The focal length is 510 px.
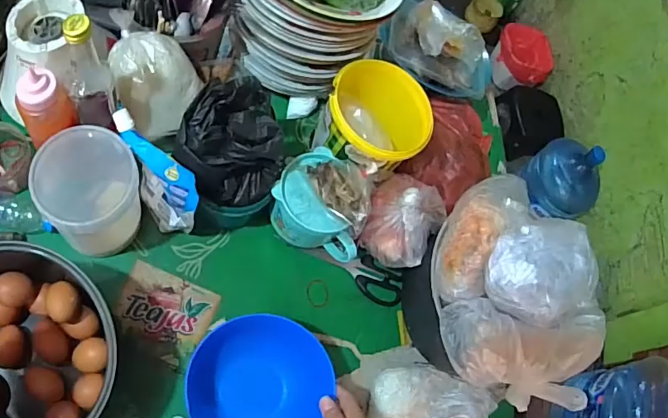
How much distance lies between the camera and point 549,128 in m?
1.663

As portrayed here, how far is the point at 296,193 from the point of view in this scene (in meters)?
0.639

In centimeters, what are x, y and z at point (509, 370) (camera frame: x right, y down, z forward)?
(20.3, 17.4, 52.5)

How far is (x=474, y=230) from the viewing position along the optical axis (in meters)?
0.577

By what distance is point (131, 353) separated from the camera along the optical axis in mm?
590

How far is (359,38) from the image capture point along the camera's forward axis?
2.177 ft

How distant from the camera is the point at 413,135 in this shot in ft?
2.202

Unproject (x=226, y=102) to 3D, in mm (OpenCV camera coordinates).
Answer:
(-123, -124, 577)

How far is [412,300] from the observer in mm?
681

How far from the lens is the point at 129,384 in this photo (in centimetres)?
57.9

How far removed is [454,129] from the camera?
2.499 feet
